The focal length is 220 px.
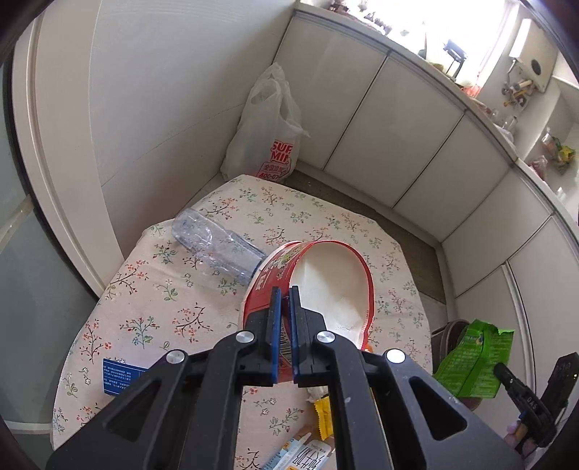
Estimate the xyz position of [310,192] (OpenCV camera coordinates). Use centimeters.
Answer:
(11.7, -21.6, 100.5)

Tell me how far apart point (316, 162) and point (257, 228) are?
27.40 inches

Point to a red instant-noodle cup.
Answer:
[326, 286]

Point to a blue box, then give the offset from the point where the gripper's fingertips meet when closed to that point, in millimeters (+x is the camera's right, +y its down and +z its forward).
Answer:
[121, 376], offset (-200, 134, 47)

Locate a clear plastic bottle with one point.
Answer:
(217, 246)

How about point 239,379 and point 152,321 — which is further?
point 152,321

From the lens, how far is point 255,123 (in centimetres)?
70.9

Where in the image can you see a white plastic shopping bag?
(268,134)

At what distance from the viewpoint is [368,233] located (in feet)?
1.743

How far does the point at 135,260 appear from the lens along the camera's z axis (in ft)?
0.923

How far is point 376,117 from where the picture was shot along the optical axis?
759 mm

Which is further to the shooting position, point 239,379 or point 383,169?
point 383,169

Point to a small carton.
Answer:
(304, 456)

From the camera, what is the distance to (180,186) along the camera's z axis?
0.611 meters

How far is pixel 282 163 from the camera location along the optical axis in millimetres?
833

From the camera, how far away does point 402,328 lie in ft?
1.252

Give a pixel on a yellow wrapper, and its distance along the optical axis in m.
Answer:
(324, 416), 0.206 m

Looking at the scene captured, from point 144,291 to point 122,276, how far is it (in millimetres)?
42

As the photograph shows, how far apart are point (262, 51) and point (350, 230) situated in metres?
0.676

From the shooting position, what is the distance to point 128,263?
0.274m

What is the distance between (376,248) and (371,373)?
47.8cm

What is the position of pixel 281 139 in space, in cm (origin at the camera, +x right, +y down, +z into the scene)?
(-1.3, -36.1, 75.4)

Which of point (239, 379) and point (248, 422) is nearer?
point (239, 379)
